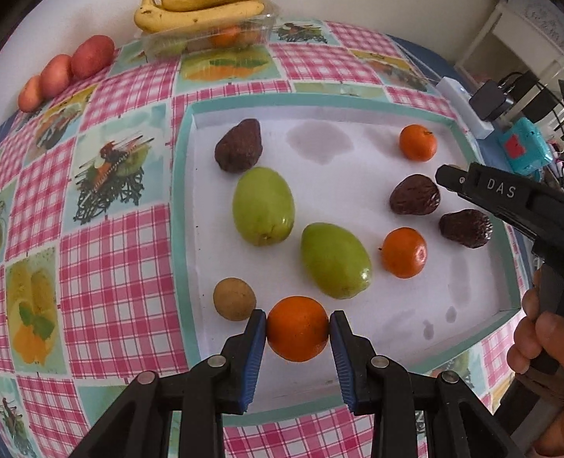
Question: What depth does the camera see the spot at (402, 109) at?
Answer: 20.2 centimeters.

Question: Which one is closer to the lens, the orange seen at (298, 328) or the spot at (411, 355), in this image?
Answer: The orange seen at (298, 328).

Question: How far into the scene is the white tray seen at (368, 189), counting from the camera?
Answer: 18.6 centimeters.

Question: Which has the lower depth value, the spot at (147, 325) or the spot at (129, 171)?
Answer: The spot at (147, 325).

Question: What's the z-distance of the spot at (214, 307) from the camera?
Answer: 14.3 centimeters.

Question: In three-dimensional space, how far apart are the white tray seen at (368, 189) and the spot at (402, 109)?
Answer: 10.6 centimeters.

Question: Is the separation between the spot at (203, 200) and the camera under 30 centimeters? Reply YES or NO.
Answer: YES.

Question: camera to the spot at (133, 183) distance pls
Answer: 17.0 centimeters.

